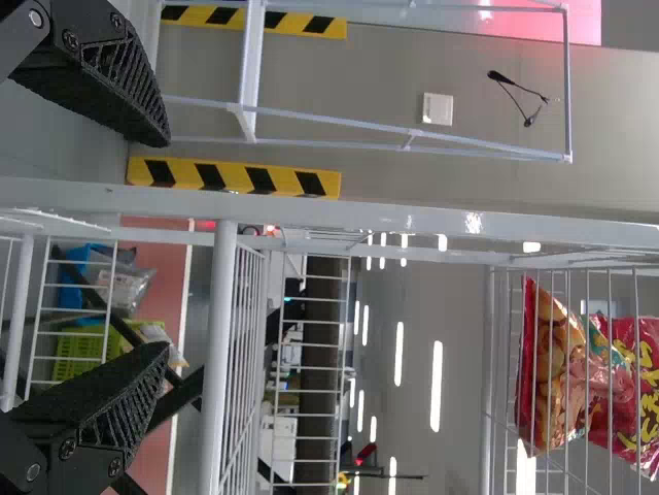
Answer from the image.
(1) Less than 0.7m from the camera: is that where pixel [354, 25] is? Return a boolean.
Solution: False
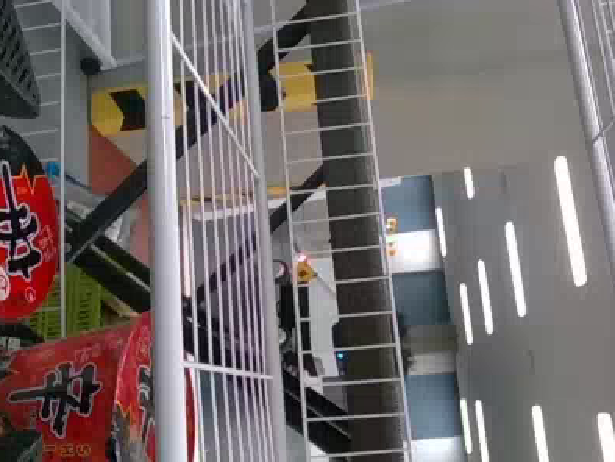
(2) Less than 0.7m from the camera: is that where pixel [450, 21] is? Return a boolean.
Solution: False
